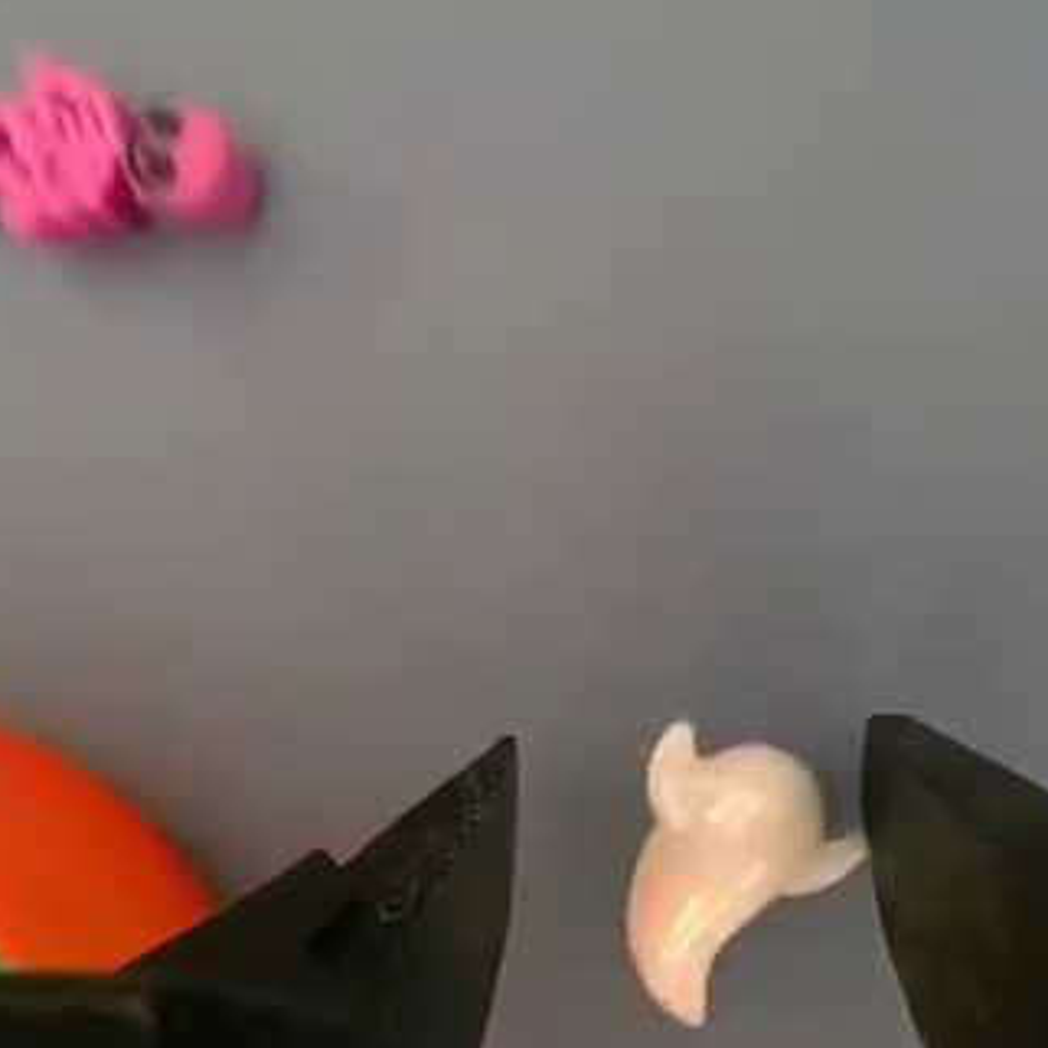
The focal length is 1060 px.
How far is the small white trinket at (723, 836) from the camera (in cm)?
11.4
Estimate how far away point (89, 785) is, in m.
0.117
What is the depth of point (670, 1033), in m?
0.117
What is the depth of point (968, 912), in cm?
8.1
